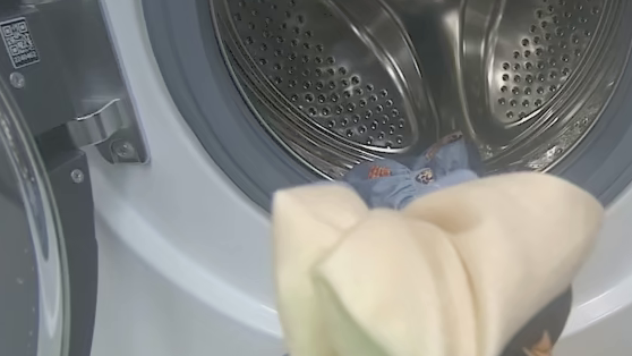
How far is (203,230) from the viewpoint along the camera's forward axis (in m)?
0.421

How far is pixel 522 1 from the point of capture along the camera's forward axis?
2.138 feet

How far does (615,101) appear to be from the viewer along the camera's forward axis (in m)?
0.372

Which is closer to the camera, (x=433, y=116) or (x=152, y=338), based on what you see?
(x=152, y=338)

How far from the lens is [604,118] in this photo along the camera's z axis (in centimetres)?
38.0

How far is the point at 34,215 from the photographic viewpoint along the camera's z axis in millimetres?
226

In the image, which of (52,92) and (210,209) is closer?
(52,92)

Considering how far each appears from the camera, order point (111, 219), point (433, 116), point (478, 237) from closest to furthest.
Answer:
point (478, 237), point (111, 219), point (433, 116)

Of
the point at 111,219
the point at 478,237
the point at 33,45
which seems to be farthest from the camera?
the point at 111,219

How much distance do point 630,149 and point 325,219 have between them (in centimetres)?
33.4

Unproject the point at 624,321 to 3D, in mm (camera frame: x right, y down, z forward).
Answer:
(243, 112, 394)

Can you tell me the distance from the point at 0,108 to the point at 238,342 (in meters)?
0.269

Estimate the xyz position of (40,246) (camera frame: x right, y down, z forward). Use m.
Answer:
(-0.096, 0.026, 0.229)

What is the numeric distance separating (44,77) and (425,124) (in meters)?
0.478

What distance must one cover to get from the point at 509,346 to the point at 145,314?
390 mm

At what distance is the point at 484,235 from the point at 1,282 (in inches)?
8.30

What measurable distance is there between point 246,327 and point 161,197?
0.108 meters

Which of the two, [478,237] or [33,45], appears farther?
[33,45]

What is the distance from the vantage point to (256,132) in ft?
1.350

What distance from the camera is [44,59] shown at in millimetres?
333

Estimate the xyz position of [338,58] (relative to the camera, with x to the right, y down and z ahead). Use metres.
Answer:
(0.029, -0.138, 0.705)

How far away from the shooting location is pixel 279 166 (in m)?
0.411

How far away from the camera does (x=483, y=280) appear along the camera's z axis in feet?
0.273
